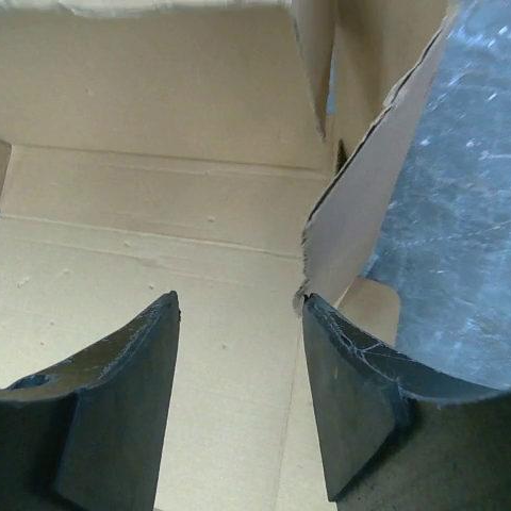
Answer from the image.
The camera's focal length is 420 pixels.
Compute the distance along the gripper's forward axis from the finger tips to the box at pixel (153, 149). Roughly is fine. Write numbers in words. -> Sixteen centimetres
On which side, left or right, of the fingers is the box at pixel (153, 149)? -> Left
